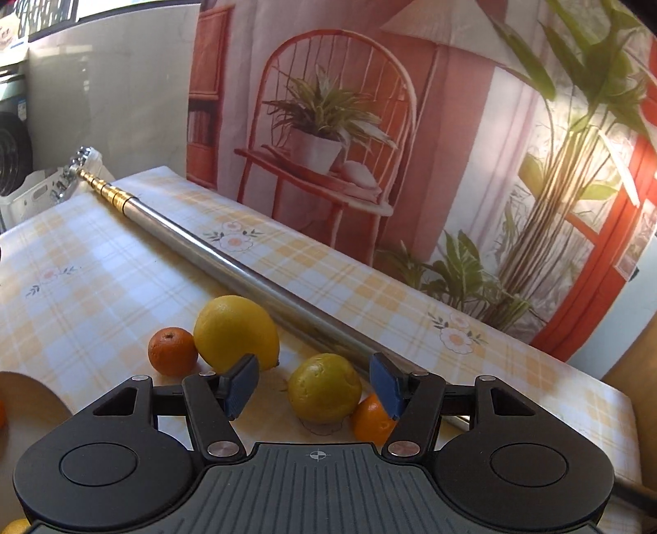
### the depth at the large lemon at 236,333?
Looks like 19.5 centimeters.

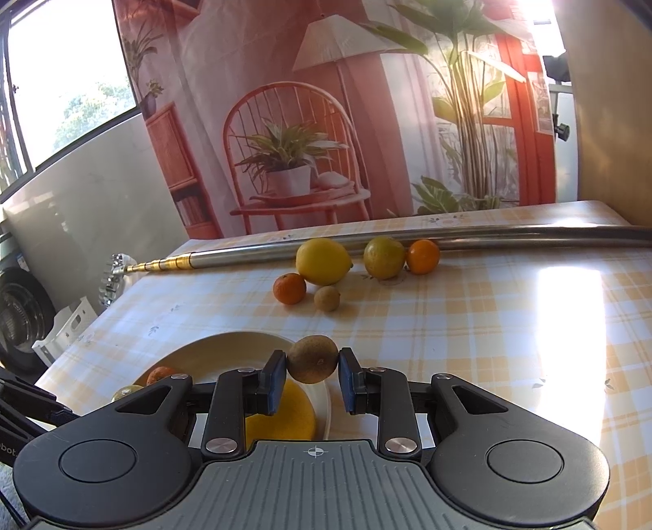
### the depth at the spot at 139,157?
Looks like 116.3 centimeters.

